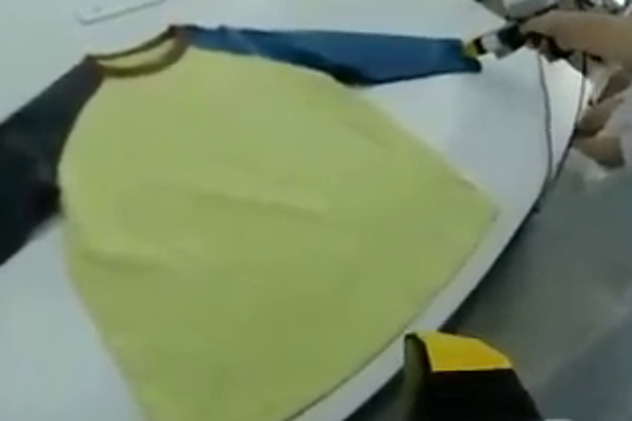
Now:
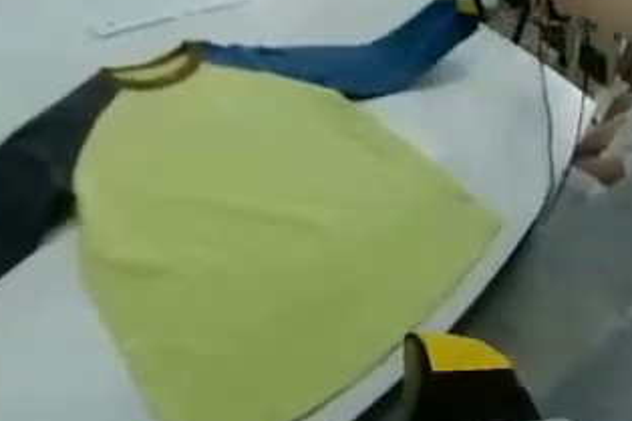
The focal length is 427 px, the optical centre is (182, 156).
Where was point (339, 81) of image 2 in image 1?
[331, 65]
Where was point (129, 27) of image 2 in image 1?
[115, 12]
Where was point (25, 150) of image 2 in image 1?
[10, 142]
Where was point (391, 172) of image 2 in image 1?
[385, 157]
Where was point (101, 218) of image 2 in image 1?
[87, 212]
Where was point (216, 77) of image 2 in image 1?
[204, 62]
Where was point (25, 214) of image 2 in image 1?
[11, 210]
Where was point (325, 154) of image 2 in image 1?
[316, 139]
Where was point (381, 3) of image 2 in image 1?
out of view
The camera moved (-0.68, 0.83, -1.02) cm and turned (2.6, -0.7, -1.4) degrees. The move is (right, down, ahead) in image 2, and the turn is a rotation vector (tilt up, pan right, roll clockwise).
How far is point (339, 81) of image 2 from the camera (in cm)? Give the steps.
Same point in image 1: (331, 65)
Lens distortion: too large to triangulate
Estimated depth ≈ 51.4 cm
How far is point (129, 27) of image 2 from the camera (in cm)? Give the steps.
Same point in image 1: (115, 12)
Lens distortion: too large to triangulate
Estimated depth ≈ 63.6 cm
